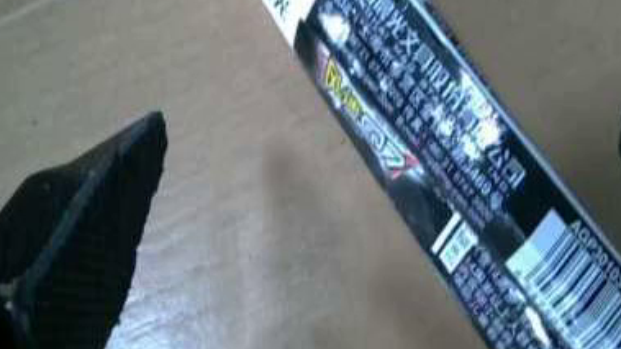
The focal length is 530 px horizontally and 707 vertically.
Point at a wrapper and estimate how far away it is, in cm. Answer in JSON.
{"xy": [472, 167], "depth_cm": 12.6}
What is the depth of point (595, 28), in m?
0.175
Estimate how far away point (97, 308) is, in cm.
8.8
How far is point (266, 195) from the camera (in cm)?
16.4
